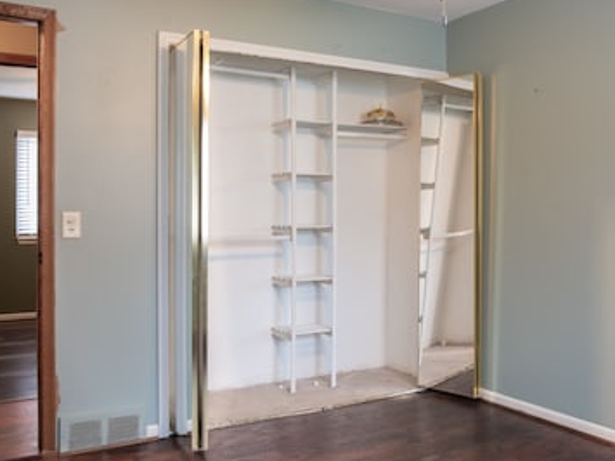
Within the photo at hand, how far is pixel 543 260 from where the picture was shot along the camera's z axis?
3.74 meters

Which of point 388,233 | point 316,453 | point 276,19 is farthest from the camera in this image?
point 388,233

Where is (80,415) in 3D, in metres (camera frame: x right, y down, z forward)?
(-1.08, 0.89, 3.49)

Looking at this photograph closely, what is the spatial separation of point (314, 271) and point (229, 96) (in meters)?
1.24

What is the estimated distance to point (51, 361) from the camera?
3.43 metres

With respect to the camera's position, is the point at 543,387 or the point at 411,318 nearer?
the point at 543,387

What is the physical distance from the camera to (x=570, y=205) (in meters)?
3.58

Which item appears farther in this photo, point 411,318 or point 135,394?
point 411,318

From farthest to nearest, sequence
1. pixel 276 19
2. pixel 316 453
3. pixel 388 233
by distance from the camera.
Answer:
pixel 388 233 > pixel 276 19 > pixel 316 453

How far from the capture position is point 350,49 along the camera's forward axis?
430 cm

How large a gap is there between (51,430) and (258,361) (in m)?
1.44

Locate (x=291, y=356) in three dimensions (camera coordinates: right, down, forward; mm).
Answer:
(-91, 769, 4308)

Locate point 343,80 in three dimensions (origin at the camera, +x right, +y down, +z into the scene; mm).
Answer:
(246, -975, 4677)

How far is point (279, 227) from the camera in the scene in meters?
4.50

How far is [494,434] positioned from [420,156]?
184cm

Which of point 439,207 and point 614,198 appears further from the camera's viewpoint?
point 439,207

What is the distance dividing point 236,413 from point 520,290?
5.73 feet

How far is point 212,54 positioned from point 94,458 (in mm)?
2184

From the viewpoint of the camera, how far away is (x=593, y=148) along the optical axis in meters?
3.46

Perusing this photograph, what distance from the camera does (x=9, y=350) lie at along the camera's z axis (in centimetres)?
612

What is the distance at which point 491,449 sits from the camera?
3.27 m

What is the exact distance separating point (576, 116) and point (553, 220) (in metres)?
0.55

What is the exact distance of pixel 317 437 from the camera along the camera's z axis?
3539mm
